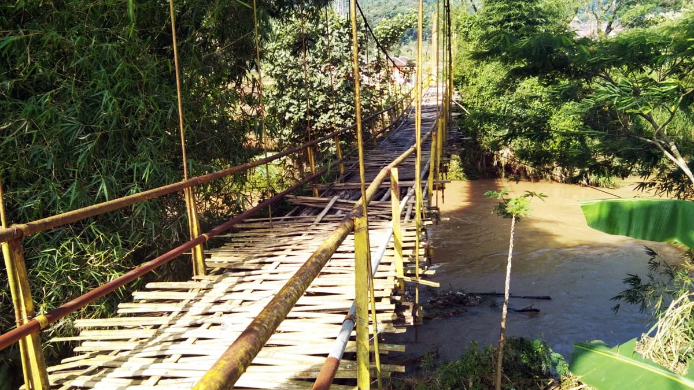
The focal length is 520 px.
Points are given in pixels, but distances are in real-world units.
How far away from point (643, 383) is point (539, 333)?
13.3 ft

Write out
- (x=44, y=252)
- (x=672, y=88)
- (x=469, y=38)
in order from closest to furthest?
(x=44, y=252) < (x=672, y=88) < (x=469, y=38)

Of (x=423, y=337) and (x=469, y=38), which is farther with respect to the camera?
(x=469, y=38)

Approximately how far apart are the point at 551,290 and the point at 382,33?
572 centimetres

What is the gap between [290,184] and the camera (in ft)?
20.4

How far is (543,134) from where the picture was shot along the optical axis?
616 cm

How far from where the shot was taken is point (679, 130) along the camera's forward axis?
27.2ft

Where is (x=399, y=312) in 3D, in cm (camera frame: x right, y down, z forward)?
(24, 54, 235)

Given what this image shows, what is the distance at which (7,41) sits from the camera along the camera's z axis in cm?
236

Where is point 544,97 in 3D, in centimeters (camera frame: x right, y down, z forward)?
(280, -138, 731)

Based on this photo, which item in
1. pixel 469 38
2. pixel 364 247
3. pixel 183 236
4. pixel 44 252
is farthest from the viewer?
pixel 469 38

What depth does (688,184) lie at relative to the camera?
17.6ft

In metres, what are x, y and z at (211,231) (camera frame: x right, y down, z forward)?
(-0.67, 0.18, 2.57)

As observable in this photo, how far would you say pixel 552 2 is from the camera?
14.8 metres

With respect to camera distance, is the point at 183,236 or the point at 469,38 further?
the point at 469,38

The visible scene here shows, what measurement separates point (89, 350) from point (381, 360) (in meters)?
1.40

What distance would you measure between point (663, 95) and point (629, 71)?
77 centimetres

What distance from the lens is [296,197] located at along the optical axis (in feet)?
13.3

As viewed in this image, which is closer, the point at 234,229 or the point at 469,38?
the point at 234,229

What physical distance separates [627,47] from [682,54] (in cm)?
49

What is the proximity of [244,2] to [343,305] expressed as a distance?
2.44m

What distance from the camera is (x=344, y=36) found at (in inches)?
322

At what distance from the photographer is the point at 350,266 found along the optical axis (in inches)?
97.8
